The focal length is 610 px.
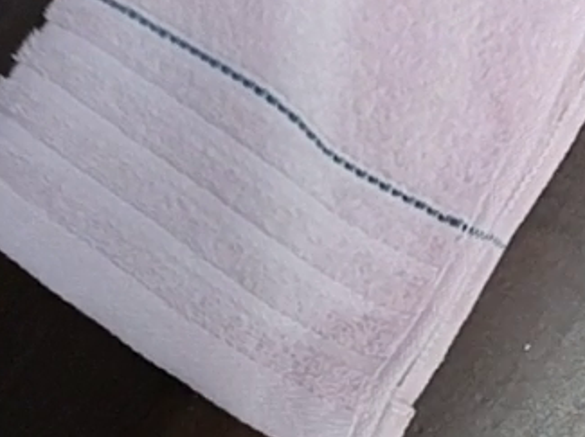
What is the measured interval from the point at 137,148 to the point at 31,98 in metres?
0.038

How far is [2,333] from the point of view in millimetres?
167

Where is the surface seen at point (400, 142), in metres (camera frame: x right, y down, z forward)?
(0.030, -0.021, 0.167)

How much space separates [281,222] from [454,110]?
0.059 m

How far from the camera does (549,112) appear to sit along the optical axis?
0.166 metres

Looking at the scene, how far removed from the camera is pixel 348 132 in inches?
6.61

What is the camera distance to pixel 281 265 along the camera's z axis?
16.5 centimetres

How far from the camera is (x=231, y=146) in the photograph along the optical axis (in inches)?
6.62

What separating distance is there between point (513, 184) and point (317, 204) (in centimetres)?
5.7

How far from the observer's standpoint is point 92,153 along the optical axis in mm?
168

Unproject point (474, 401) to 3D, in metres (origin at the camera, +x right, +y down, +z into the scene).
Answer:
(0.052, 0.052, 0.162)

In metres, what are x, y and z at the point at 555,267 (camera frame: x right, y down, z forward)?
(0.076, 0.014, 0.164)

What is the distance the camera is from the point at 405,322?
0.161 m

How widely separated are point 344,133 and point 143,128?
58mm

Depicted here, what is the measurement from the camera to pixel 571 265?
164mm

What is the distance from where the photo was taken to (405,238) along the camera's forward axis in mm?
165

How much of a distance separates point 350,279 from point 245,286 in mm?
29

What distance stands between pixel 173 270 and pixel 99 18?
80mm
